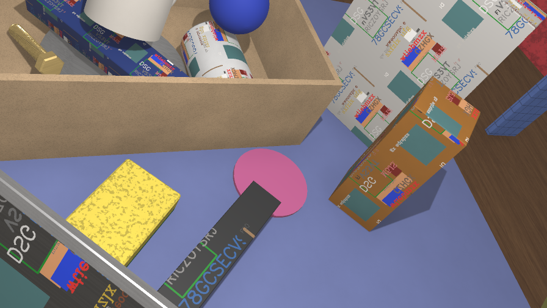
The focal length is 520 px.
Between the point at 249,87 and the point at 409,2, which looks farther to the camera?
the point at 409,2

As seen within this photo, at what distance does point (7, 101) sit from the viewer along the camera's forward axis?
0.454 meters

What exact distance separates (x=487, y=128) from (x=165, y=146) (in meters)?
2.312

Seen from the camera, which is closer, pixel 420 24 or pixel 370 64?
pixel 420 24

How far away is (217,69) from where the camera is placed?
0.613 meters

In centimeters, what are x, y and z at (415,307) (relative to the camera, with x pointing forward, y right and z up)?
(61.5, 16.8, -18.2)

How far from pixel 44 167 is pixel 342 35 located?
0.400 metres

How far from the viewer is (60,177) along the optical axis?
53.3 centimetres

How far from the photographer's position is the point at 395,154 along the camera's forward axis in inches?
22.35

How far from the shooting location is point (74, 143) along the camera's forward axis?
1.753 feet

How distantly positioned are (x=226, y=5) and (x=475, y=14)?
280mm

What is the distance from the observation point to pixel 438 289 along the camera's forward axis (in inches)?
25.36

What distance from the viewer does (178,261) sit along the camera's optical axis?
0.531 metres

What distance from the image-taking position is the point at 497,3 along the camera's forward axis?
553mm

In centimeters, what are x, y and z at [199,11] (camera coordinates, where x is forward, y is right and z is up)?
(77.0, -11.0, 21.1)

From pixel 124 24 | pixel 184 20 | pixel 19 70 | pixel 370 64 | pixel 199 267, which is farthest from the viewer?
pixel 184 20

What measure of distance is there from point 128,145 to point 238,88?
13.7 centimetres
